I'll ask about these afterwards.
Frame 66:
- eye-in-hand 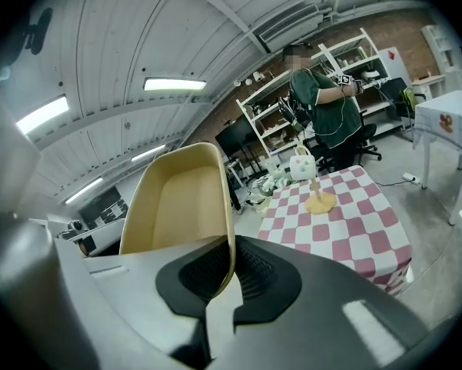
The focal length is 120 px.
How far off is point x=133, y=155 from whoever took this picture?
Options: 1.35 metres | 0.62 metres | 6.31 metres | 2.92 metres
2.92 metres

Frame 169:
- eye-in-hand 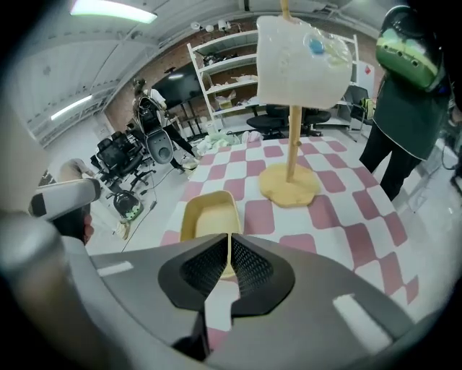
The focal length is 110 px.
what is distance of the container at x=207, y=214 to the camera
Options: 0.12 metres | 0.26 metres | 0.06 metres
0.26 metres

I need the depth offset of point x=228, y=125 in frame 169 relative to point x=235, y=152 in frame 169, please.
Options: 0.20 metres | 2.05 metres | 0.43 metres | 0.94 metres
2.05 metres

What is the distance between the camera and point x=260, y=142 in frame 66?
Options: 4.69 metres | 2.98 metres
2.98 metres

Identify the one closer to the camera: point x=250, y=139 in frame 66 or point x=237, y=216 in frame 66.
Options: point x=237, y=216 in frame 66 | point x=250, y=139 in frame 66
point x=237, y=216 in frame 66

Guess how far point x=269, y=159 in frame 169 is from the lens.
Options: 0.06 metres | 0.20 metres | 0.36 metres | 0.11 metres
0.36 metres

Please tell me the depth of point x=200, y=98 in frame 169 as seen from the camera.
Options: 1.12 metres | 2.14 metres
2.14 metres

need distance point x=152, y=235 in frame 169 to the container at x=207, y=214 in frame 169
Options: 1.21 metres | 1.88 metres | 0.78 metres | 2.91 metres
1.21 metres

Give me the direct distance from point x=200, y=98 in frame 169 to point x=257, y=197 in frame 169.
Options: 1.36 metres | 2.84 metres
2.84 metres

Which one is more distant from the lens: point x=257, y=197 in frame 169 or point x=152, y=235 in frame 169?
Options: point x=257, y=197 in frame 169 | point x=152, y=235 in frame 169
point x=152, y=235 in frame 169

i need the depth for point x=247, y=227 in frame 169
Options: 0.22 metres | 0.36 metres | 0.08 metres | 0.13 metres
0.22 metres

